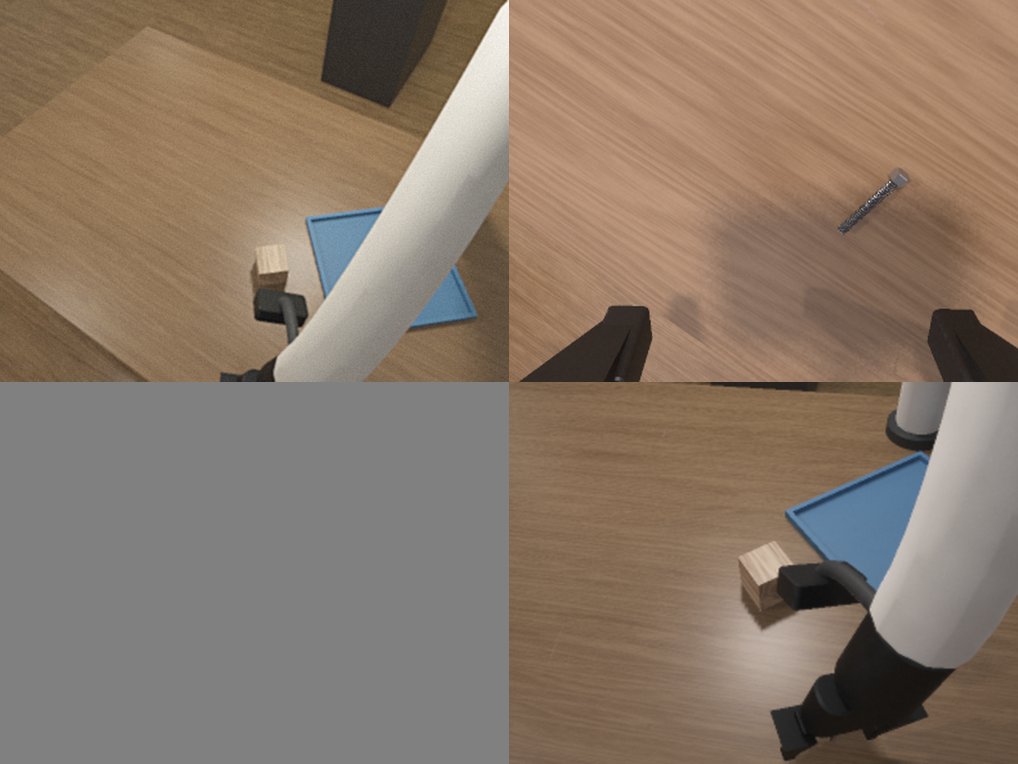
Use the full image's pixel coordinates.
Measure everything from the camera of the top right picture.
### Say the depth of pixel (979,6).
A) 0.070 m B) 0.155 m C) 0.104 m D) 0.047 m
C

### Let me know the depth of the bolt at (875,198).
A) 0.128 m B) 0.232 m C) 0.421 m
A

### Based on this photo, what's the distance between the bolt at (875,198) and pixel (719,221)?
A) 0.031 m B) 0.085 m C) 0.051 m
C

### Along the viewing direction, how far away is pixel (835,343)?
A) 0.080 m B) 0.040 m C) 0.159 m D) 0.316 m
C

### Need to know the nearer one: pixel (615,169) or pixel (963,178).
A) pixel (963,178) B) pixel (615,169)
A

